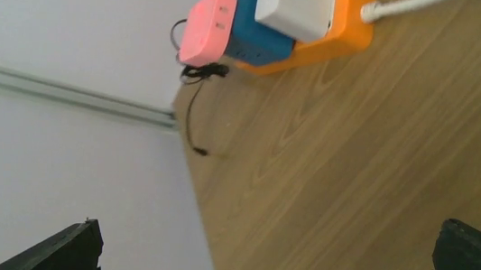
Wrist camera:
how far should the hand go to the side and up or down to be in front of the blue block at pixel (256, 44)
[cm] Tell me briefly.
Correction is 0.5 cm left and 0.3 cm up.
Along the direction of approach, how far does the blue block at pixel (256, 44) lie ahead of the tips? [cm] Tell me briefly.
Close to 20.5 cm.
